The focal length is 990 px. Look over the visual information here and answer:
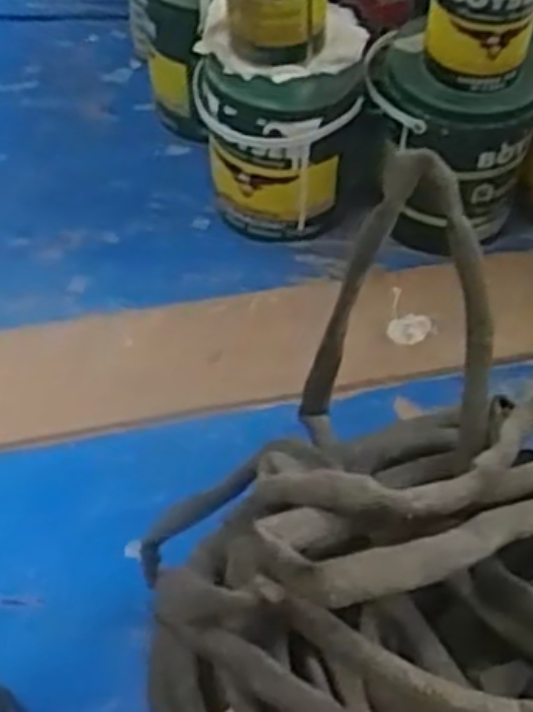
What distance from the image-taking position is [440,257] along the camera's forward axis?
1144mm

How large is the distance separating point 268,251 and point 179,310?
147 mm

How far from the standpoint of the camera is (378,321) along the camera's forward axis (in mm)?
1116

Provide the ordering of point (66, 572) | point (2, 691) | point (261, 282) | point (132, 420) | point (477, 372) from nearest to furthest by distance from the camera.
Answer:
point (477, 372) → point (2, 691) → point (66, 572) → point (132, 420) → point (261, 282)

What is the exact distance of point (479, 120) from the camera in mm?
1024

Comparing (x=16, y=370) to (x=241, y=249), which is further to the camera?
(x=241, y=249)

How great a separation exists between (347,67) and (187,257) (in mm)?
289

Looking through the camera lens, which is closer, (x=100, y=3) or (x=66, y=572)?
(x=66, y=572)

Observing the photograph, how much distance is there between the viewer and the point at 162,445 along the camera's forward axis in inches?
39.85

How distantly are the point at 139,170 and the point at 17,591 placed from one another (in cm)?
56.0

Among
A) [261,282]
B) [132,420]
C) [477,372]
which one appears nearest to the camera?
[477,372]

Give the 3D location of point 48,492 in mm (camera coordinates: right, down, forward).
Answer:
(-209, 131, 970)

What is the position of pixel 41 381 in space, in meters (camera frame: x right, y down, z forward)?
(-0.231, 0.026, 1.029)

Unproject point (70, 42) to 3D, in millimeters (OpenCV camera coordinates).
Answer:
(-271, -434, 1371)

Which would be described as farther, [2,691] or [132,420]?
[132,420]

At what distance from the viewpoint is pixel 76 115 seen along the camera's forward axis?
1.319 m

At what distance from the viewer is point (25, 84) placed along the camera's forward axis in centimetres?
134.6

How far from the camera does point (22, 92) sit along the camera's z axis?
1.344 metres

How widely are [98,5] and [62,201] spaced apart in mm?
374

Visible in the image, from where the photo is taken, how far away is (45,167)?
4.088 feet

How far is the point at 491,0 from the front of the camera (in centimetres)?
93.9

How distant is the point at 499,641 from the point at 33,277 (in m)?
0.740

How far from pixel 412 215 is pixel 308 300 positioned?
0.160 metres
